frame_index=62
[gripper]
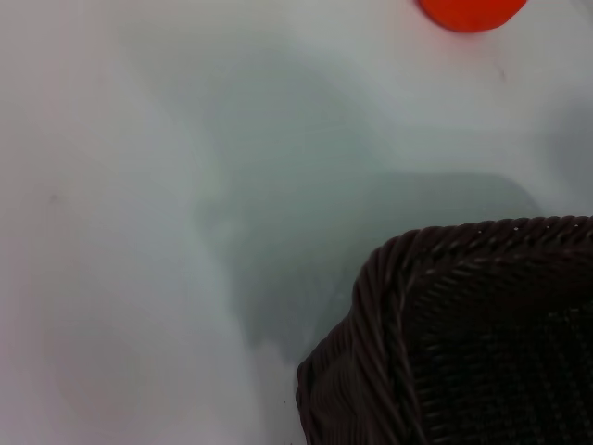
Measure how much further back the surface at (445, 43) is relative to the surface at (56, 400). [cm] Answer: 16.4
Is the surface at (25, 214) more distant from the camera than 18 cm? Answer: yes
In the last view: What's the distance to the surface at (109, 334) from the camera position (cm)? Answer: 23.6
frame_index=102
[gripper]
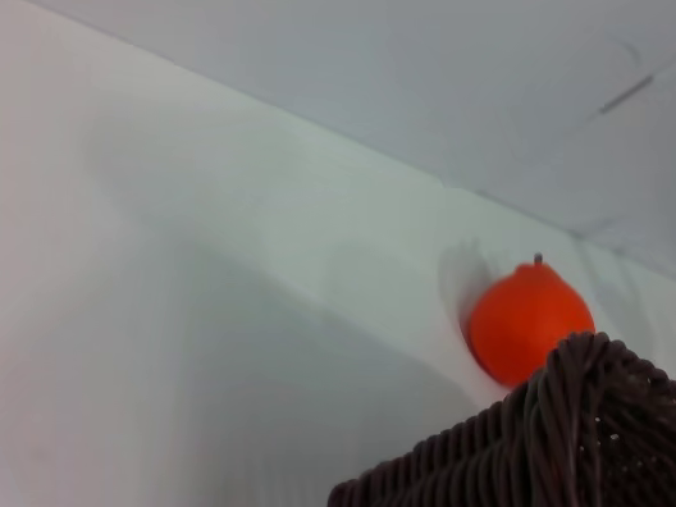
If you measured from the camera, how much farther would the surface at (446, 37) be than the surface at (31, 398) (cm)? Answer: 16.8
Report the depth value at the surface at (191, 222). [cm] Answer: 38.5
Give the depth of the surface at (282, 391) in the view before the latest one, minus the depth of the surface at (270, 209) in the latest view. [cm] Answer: -17.3
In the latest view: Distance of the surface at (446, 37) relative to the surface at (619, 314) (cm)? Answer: 30.4
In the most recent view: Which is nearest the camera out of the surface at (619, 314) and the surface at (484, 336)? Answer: surface at (484, 336)
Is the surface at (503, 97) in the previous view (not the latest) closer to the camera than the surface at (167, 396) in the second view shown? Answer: no
